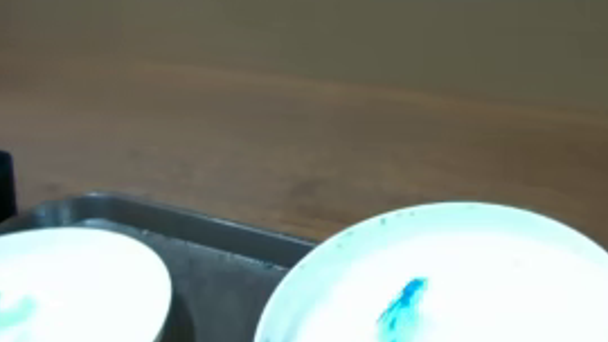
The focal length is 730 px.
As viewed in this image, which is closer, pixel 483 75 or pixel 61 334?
pixel 61 334

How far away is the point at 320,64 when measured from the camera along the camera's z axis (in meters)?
0.726

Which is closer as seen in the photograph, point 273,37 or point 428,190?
point 428,190

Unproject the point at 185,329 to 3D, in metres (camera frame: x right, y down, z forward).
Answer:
(-0.061, 0.084, 0.413)

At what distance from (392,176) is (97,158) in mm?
244

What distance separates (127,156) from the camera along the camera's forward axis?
0.621m

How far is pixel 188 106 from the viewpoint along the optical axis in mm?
704

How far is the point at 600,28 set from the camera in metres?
0.563

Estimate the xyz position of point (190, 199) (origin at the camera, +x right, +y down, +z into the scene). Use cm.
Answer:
(-7.9, 1.9, 54.7)

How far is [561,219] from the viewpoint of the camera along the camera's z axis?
46.4 centimetres

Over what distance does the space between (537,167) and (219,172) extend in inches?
9.50

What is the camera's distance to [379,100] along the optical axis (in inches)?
26.51

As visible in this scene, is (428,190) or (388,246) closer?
(388,246)

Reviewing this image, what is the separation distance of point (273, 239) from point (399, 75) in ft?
0.935

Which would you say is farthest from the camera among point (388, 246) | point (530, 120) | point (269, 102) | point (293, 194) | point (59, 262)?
point (269, 102)

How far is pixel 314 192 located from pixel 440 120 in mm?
151

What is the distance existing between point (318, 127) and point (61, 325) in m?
0.277

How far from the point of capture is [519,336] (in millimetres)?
363

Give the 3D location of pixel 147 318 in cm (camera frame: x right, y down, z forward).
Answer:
(-7.9, 7.6, 40.2)

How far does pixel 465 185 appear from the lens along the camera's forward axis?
517mm

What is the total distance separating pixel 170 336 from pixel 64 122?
0.351m

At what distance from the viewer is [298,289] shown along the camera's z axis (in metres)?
0.385

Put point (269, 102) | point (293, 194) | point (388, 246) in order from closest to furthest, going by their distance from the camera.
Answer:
point (388, 246)
point (293, 194)
point (269, 102)
